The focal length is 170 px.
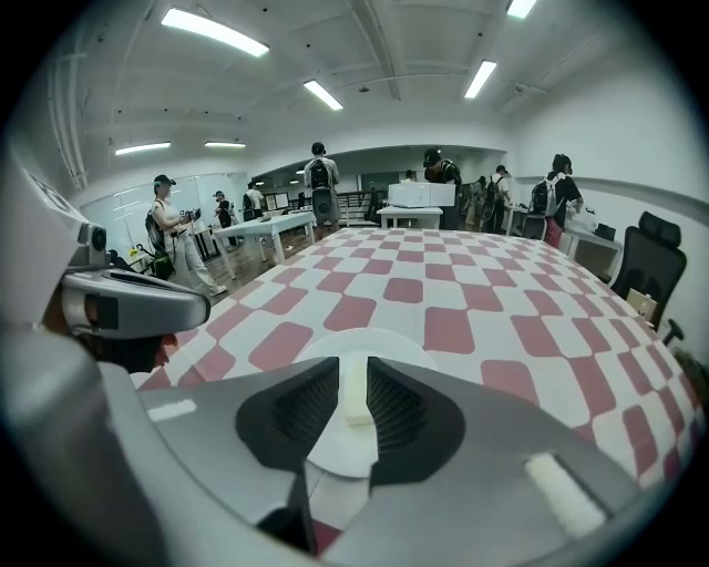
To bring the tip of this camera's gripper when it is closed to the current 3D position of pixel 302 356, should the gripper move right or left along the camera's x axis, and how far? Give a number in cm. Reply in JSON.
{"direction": "left", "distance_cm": 5.2}

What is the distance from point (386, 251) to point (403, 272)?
14.5 cm

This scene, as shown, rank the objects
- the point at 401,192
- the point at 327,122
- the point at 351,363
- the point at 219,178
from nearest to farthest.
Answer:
the point at 351,363
the point at 401,192
the point at 327,122
the point at 219,178

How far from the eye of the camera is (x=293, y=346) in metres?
0.20

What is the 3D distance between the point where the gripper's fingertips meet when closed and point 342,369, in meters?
0.08

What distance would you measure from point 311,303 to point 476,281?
0.33m

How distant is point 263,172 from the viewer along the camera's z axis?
15.310 ft

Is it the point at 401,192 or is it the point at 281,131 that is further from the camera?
the point at 281,131

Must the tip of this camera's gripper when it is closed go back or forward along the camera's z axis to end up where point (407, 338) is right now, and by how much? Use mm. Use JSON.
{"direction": "forward", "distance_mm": 81}

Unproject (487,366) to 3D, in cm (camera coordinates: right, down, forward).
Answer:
(14.7, 9.9, 14.5)

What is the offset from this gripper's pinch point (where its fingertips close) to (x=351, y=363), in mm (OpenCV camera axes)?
(3, 42, 66)

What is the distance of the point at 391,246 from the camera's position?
53.0cm

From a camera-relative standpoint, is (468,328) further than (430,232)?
No

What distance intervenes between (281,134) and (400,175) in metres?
3.75

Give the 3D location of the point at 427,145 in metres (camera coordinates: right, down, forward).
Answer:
(1.729, -3.180, 3.264)

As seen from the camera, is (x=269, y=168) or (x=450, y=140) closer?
(x=450, y=140)

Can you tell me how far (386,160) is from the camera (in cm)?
426.3

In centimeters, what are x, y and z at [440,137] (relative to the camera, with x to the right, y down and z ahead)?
(200.1, -328.7, 303.0)

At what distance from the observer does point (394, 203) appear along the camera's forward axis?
5.680 feet

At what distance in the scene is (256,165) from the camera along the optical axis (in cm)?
457.8

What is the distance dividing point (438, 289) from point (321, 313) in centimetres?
21.0

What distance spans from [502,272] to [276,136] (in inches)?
243.38

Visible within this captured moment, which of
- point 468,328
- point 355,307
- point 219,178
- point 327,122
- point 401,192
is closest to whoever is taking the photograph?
point 468,328

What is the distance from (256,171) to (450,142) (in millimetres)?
5877

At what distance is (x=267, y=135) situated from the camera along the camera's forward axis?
3.92 m

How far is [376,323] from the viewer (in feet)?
0.75

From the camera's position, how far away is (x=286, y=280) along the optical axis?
0.37 m
